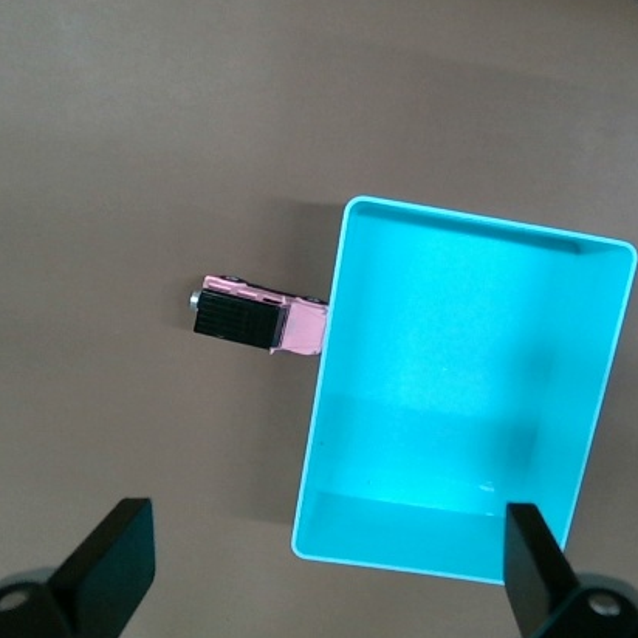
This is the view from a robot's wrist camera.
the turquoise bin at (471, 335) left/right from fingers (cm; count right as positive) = 11
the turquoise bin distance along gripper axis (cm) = 43
